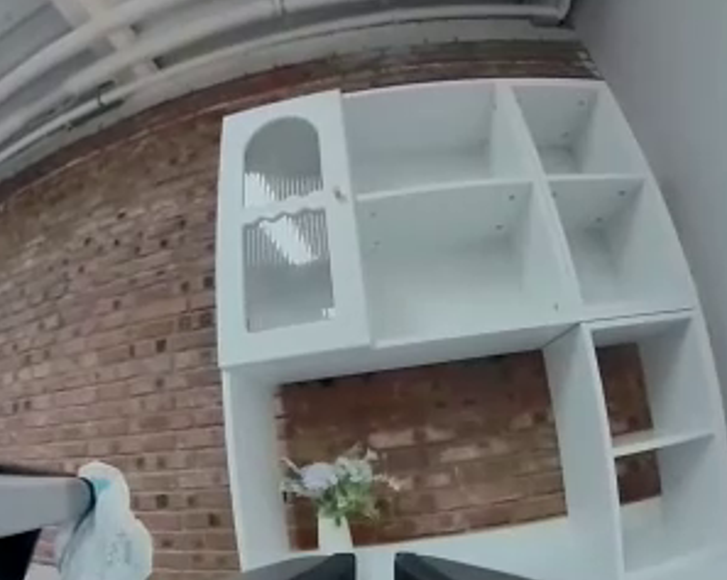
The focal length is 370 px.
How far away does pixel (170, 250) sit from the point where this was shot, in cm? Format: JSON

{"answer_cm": 120.7}

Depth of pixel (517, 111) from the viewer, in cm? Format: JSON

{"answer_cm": 87.6}

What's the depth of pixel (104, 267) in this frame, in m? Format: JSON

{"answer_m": 1.231}

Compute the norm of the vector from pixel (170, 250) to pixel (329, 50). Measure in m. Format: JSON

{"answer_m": 1.043}

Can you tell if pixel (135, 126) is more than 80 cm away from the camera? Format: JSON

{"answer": true}

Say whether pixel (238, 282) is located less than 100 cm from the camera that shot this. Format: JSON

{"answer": true}

